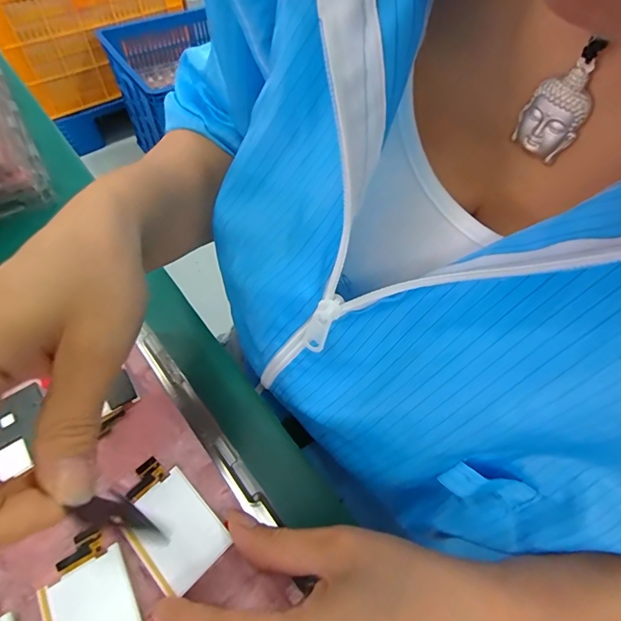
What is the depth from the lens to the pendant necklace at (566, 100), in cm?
14.4
